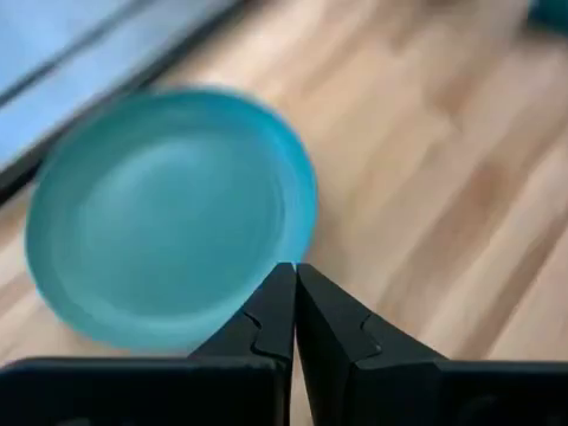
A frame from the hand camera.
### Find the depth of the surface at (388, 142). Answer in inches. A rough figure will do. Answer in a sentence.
Relative to the camera, the surface at (388, 142) sits at a depth of 15in.

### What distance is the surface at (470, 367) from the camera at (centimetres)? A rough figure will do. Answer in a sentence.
The surface at (470, 367) is at a depth of 4cm.

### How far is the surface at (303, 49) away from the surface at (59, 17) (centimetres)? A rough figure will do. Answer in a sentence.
The surface at (59, 17) lies at a distance from the surface at (303, 49) of about 195cm.

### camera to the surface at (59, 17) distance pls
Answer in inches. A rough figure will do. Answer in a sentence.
The surface at (59, 17) lies at roughly 72in from the camera.

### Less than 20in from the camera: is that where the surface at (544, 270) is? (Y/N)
Y

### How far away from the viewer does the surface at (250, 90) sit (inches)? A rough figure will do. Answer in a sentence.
From where the picture was taken, the surface at (250, 90) is about 17in away.

